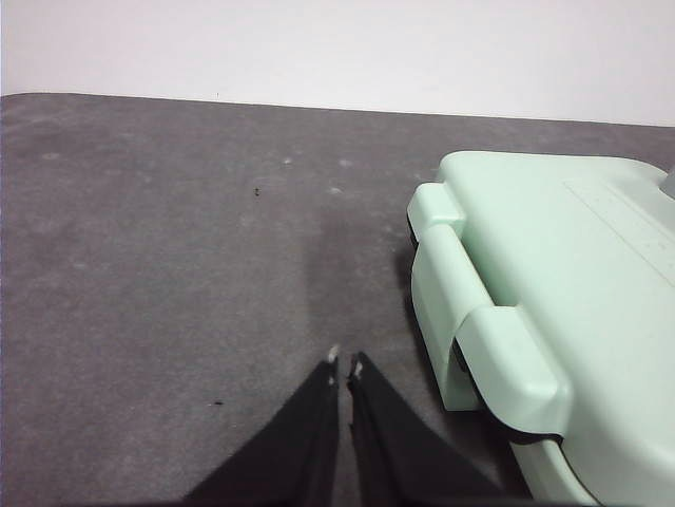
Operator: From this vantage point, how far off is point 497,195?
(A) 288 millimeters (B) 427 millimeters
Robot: (A) 288 millimeters
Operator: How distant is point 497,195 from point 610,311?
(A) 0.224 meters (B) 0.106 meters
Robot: (B) 0.106 meters
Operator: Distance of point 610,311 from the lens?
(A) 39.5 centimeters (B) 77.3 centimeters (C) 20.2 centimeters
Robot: (C) 20.2 centimeters
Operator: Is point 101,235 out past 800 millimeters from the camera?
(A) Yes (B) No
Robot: (B) No
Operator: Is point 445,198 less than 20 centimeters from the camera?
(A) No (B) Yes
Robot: (A) No
